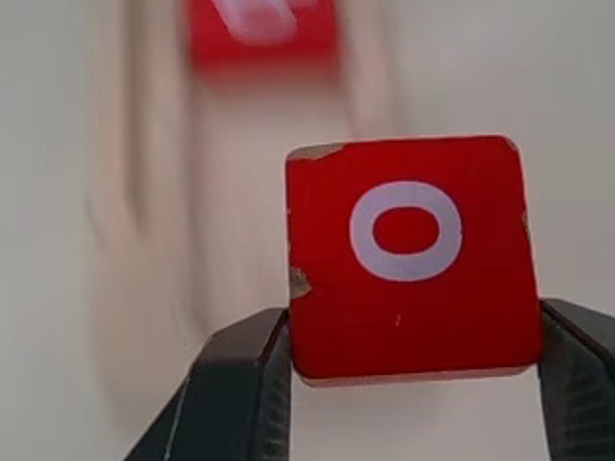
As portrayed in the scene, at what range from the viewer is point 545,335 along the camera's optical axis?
93 millimetres

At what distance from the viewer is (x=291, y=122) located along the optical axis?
181mm

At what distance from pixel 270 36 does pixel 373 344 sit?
0.100 m

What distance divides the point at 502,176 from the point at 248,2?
0.310ft

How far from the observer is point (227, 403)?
0.236 feet

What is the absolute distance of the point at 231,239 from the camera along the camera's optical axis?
0.171m

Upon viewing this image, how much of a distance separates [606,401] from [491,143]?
0.152ft

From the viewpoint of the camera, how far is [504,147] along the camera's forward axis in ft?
0.350

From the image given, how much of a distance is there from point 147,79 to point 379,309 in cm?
11.1

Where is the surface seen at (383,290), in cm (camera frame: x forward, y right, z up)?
(9.8, 1.0, -0.8)

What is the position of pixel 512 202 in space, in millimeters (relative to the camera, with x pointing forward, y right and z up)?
(102, 28, 4)

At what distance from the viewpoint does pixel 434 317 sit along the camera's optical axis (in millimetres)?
95

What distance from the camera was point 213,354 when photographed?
80 mm

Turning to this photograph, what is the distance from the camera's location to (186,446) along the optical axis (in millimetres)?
68

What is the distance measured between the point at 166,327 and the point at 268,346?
86 mm

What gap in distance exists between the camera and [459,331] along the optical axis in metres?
0.094

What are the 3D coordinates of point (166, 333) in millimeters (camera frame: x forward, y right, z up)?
(164, -29, -22)
